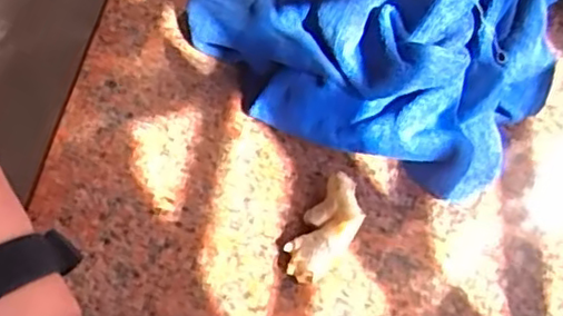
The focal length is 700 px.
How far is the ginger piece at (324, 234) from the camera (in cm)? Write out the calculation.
Opposite edges: (354, 182), (289, 277)
Real span ≈ 6.7 cm
Span in the image = sqrt((354 - 289)^2 + (277 - 182)^2) = 115 px
Distance from the camera = focal length * real span / span in the image = 700 * 6.7 / 115 = 40.8 cm
